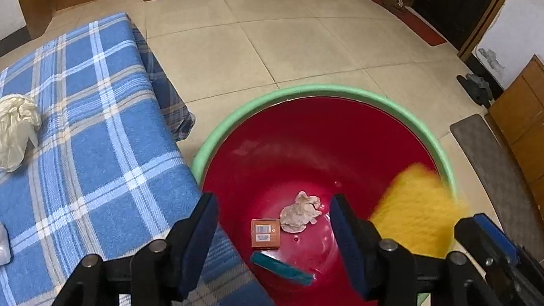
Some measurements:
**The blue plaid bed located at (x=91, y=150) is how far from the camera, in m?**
0.142 meters

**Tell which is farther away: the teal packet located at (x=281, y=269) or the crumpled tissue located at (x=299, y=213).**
The crumpled tissue

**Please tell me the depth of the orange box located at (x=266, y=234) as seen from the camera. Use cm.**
34.6 centimeters

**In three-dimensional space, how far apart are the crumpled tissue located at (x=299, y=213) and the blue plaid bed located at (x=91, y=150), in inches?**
12.6 inches

